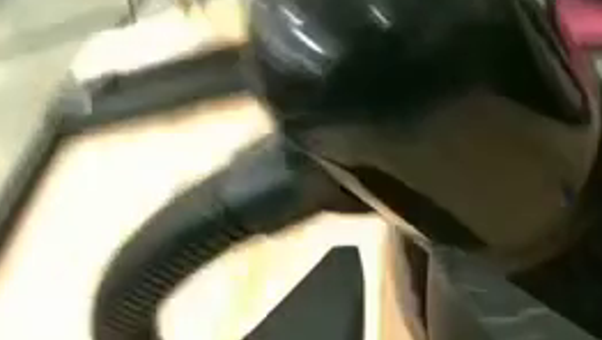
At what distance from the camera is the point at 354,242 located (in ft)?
1.52

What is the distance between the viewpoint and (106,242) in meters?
0.55

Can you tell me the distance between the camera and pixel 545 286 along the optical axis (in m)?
0.15

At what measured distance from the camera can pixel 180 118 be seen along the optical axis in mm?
642

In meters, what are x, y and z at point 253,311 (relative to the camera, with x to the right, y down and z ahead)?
(-0.028, 0.084, 0.449)

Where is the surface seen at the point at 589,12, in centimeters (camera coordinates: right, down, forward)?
(18.9, -10.3, 47.7)

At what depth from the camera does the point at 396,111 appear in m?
0.12

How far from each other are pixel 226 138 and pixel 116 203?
0.323 ft

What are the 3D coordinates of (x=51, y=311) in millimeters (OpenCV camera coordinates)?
(-169, 96, 515)

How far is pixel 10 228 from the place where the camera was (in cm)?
60.6

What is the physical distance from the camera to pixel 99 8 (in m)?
3.32

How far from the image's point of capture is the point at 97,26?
3.18 metres

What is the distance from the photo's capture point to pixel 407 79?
0.12 meters
